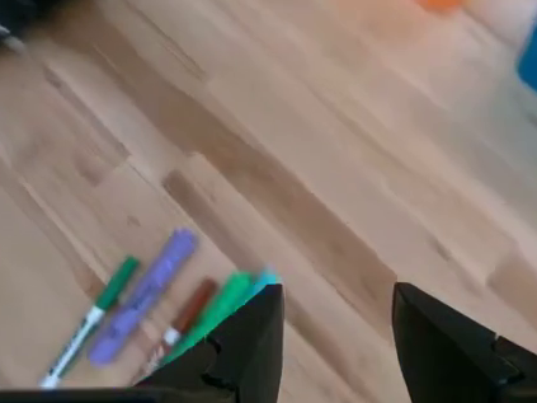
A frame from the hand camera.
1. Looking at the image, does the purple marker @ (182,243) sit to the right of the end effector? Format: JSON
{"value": false}
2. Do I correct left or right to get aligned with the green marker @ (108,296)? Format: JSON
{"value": "left"}
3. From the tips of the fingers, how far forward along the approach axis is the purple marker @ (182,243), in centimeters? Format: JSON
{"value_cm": 21.9}
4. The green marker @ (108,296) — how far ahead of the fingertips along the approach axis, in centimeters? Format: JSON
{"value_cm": 19.6}
